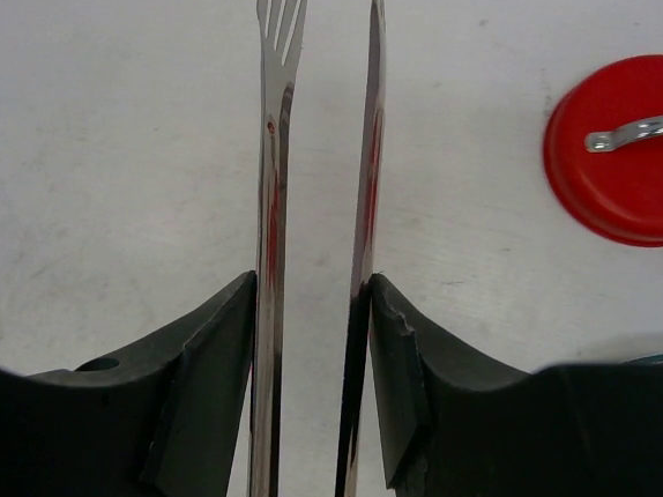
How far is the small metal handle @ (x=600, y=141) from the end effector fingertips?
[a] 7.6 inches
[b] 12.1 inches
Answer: a
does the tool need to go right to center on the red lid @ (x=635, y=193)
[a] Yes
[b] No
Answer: a
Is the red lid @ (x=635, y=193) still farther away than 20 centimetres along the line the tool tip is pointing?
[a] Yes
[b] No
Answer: b
